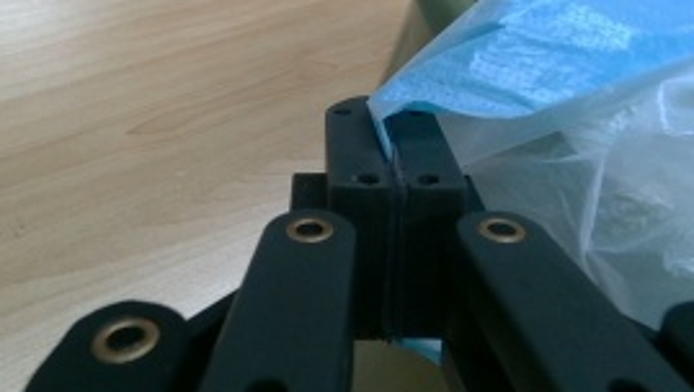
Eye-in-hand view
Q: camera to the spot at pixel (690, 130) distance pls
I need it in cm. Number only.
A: 11.2
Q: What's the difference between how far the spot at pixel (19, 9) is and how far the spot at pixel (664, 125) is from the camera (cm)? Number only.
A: 21.6
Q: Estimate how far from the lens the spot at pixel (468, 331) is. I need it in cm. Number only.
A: 8.1
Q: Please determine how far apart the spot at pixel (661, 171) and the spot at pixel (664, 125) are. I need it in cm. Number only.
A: 1.0
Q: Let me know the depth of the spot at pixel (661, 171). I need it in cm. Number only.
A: 11.1
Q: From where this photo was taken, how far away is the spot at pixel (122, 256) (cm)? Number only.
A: 26.7
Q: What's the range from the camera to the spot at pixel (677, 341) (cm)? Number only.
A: 6.2
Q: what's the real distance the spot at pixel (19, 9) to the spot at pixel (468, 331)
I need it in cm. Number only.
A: 35.5
